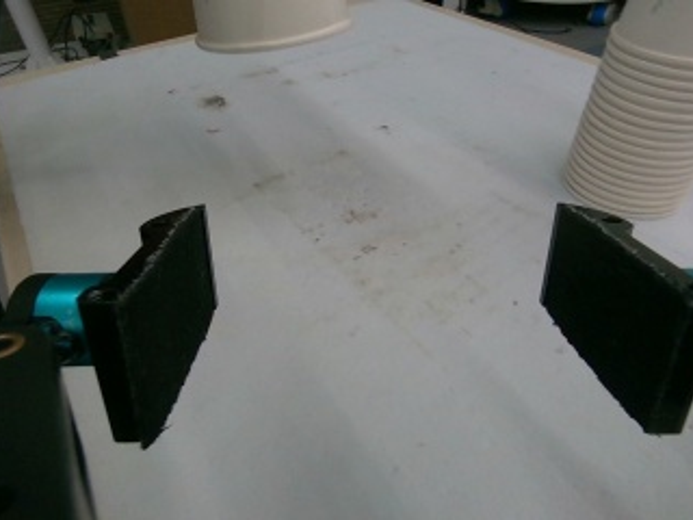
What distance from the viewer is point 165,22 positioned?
5.599ft

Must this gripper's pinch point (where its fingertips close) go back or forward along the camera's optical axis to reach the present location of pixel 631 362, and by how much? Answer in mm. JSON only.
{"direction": "back", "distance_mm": 33}

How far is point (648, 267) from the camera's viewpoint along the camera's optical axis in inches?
2.99

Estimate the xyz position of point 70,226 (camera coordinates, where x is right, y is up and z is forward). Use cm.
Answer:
(-17.2, 2.1, 28.9)

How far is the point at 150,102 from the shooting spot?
1.364 feet

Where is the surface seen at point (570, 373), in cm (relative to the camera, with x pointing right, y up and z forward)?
(9.8, -5.0, 20.5)

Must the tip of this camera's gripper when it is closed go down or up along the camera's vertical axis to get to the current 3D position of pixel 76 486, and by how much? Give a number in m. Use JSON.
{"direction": "down", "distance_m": 0.017}

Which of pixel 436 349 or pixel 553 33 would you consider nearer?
pixel 436 349

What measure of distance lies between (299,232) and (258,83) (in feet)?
0.744

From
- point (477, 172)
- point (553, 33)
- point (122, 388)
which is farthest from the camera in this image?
point (553, 33)

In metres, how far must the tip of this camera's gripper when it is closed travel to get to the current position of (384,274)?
0.141

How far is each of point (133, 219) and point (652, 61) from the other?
29.9 centimetres

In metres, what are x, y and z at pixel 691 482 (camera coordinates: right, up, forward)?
(0.126, -0.081, 0.171)

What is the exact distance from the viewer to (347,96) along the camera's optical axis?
41.5 centimetres

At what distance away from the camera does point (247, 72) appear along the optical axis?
460mm

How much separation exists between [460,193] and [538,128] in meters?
0.114

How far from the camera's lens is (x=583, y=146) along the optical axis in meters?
0.286

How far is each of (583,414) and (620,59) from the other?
0.184m

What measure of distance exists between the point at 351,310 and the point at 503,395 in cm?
7.9

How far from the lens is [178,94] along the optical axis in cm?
42.7

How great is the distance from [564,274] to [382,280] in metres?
0.150

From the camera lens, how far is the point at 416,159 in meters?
0.336

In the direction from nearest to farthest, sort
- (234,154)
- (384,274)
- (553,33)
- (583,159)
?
(384,274) → (583,159) → (234,154) → (553,33)

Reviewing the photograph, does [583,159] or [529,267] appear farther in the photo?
[583,159]

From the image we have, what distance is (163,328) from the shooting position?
8.3 centimetres

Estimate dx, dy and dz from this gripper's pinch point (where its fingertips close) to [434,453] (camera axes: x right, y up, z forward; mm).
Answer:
(26, -68, 68)

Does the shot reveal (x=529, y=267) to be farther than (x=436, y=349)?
Yes
